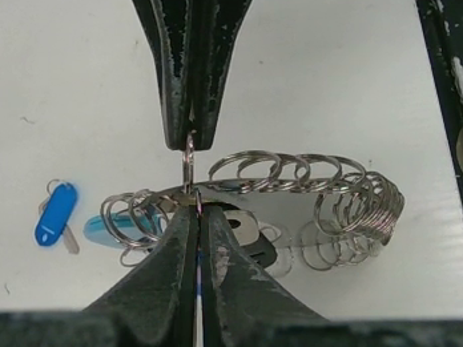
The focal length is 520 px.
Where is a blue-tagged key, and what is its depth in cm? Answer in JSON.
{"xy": [56, 210], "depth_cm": 37.1}
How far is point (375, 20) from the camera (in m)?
0.34
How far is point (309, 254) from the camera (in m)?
0.30
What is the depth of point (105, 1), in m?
0.44
